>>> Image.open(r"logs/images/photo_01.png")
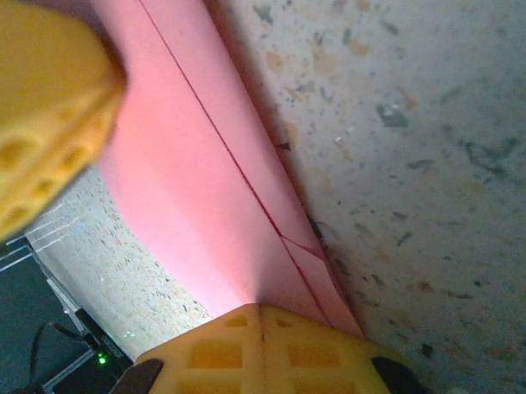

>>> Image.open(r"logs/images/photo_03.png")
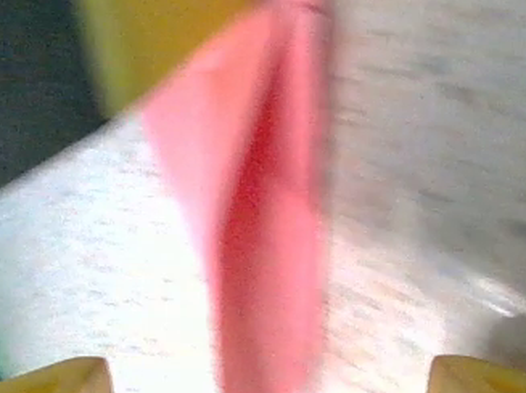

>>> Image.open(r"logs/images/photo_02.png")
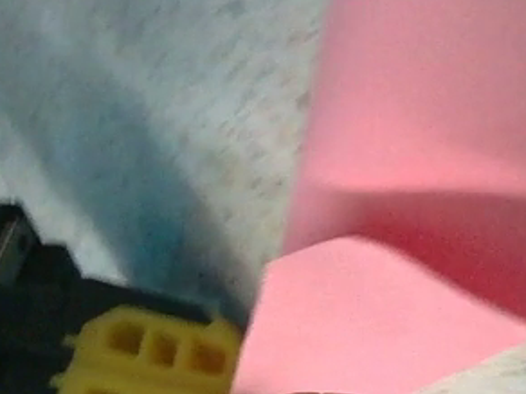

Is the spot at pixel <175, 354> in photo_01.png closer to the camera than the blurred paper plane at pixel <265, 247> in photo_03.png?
Yes
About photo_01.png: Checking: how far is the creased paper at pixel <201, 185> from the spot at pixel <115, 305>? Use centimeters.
21.4 cm
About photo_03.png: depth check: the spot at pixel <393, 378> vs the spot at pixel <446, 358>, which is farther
The spot at pixel <393, 378>
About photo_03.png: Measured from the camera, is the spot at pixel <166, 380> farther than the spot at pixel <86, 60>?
Yes
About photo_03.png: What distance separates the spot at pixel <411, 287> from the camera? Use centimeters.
10.4 cm
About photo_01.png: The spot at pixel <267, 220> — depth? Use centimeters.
7.1 cm
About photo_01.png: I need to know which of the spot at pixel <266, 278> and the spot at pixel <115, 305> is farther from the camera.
The spot at pixel <115, 305>
